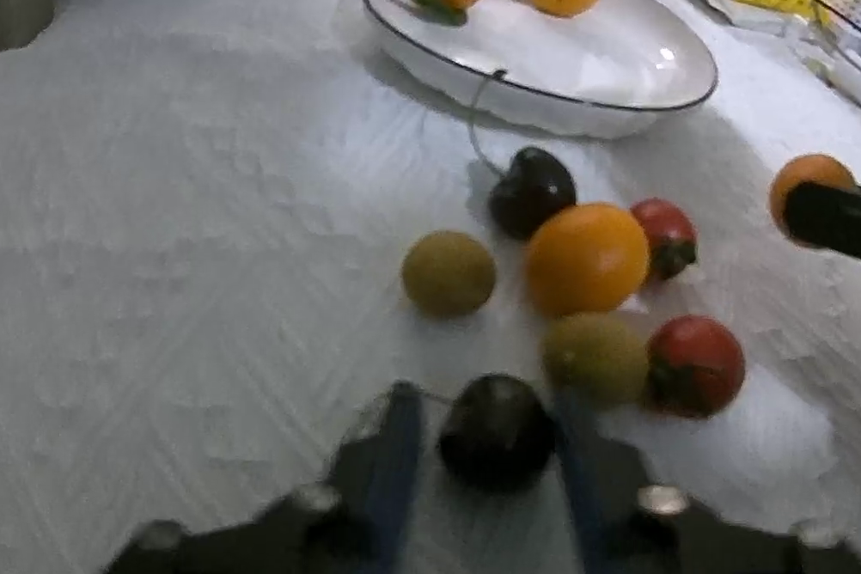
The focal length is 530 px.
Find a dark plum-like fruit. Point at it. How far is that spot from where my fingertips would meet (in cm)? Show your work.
Where the fingertips would meet: at (482, 407), depth ≈ 13.1 cm
Dark plum-like fruit: at (498, 433), depth ≈ 10.8 cm
Forward = object depth − fingertip depth = 10.8 − 13.1 = -2.3 cm
Right of the fingertips ≈ 0.3 cm
Down from the fingertips ≈ 0.0 cm
Straight-line distance = √(forward² + right² + down²) = √((-2.3)² + 0.3² + 0.0²) = 2.3 cm
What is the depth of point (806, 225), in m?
0.134
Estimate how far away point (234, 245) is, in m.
0.144
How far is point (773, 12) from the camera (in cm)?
36.4
